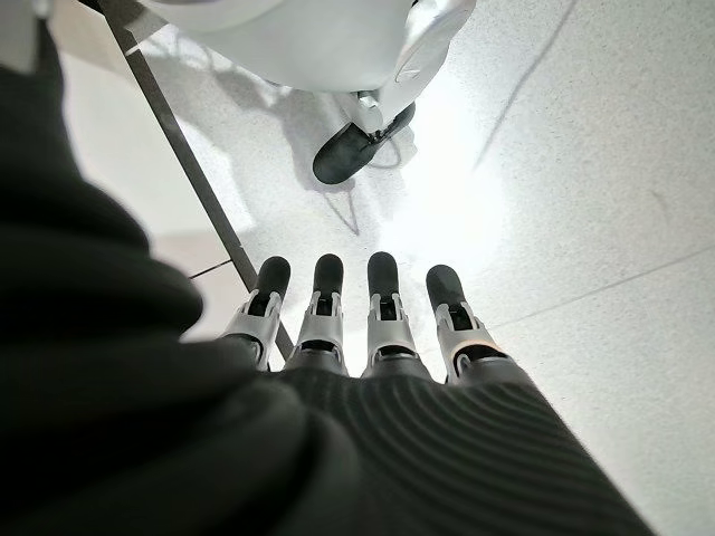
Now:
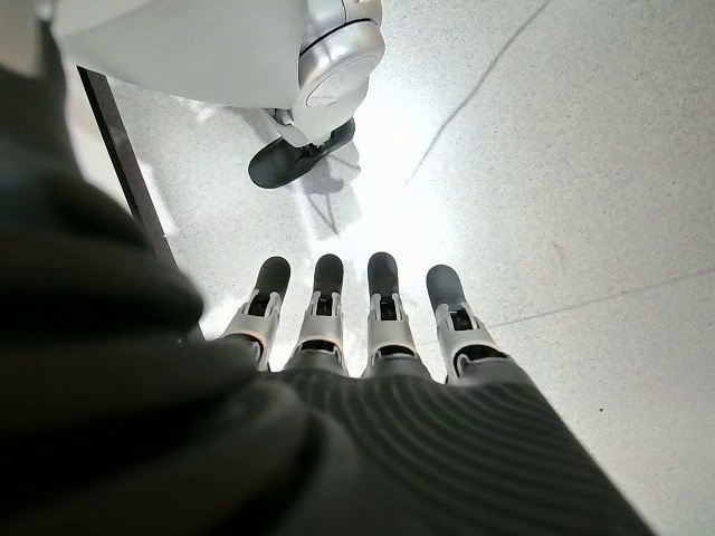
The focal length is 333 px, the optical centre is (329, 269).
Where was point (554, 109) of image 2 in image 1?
[634, 46]
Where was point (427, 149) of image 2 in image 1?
[496, 113]
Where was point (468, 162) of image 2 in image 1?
[544, 119]
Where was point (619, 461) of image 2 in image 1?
out of view
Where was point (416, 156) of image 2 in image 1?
[485, 123]
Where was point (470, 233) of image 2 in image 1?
[556, 195]
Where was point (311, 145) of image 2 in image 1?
[377, 132]
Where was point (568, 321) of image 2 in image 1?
[678, 275]
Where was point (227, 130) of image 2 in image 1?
[286, 132]
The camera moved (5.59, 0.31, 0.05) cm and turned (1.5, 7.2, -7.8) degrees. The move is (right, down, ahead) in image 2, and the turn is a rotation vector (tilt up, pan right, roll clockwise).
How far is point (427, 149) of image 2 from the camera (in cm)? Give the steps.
In image 1: (496, 113)
Lens distortion: small
Corrected for the turn = (496, 113) rotated by (-1.5, -7.2, 7.8) degrees = (462, 151)
Shift in x = 462 - 427 = 35 px
Pixels from centre = 462 - 329 = 133 px
Depth = (focal length * move right - pixels from centre * move ahead) / shift = (333 * 5.59 - 133 * 0.05) / 35 = (1861.47 - 6.65) / 35 = 1854.82 / 35 = 53.0 cm
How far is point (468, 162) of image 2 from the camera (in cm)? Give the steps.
In image 1: (544, 119)
Lens distortion: small
Corrected for the turn = (544, 119) rotated by (-1.5, -7.2, 7.8) degrees = (503, 165)
Shift in x = 503 - 468 = 35 px
Pixels from centre = 503 - 329 = 174 px
Depth = (focal length * move right - pixels from centre * move ahead) / shift = (333 * 5.59 - 174 * 0.05) / 35 = (1861.47 - 8.7) / 35 = 1852.77 / 35 = 52.9 cm
